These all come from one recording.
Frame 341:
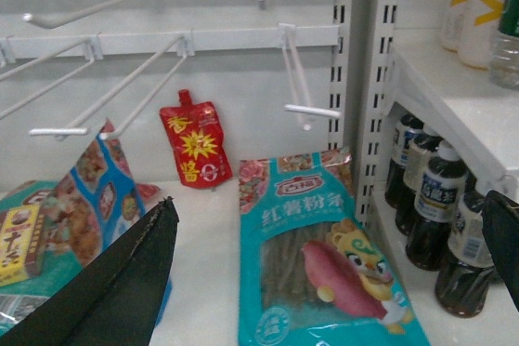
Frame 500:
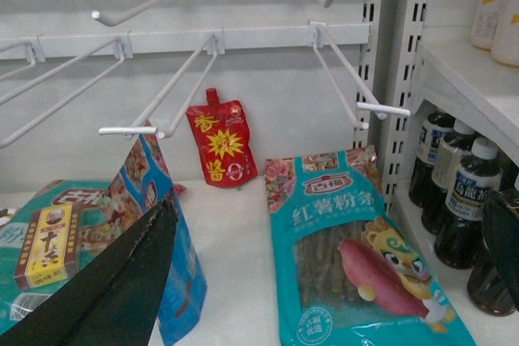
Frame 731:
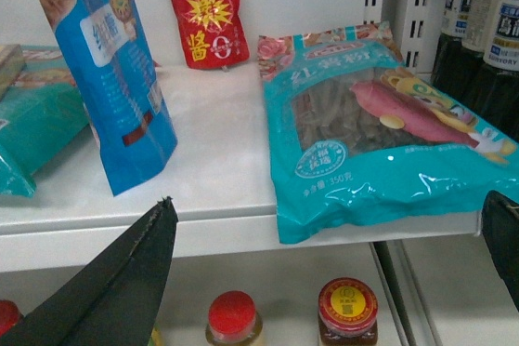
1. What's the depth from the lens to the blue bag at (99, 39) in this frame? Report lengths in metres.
0.26
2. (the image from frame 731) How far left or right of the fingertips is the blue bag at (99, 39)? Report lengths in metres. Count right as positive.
-0.14
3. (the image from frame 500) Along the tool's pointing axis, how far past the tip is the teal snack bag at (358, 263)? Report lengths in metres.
0.23
